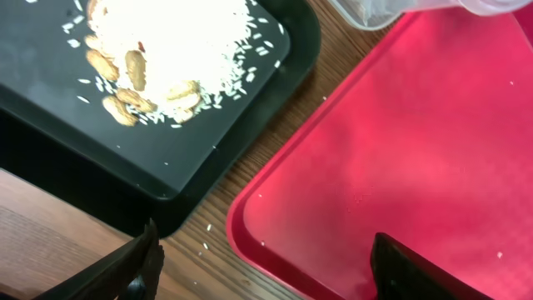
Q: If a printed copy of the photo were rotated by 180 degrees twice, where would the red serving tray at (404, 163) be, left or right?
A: Right
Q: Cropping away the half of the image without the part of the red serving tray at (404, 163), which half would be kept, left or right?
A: Right
